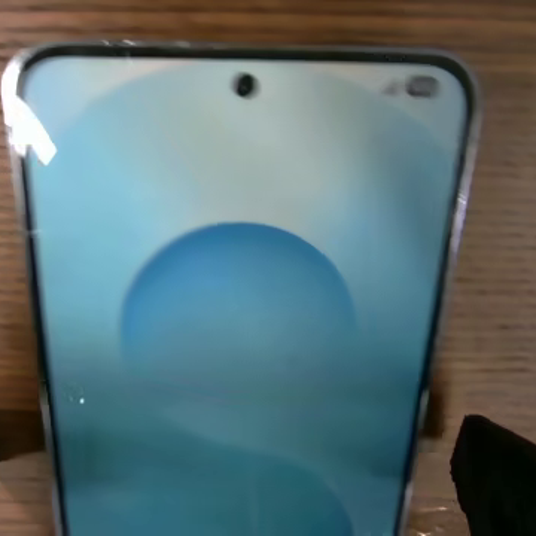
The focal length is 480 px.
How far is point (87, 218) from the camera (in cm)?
8.2
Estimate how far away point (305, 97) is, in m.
0.077
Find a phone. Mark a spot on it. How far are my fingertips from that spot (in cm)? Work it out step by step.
Where the fingertips would meet: pixel (223, 440), depth ~ 9.5 cm
Phone: pixel (243, 176), depth ~ 8.0 cm
Ahead = object depth - fingertip depth = 8.0 - 9.5 = -1.5 cm
Right of the fingertips ~ 0.3 cm
Down from the fingertips ~ -4.9 cm
Total distance = sqrt(ahead**2 + right**2 + down**2) = sqrt((-1.5)**2 + 0.3**2 + (-4.9)**2) = 5.1 cm
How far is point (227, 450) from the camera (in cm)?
9.6
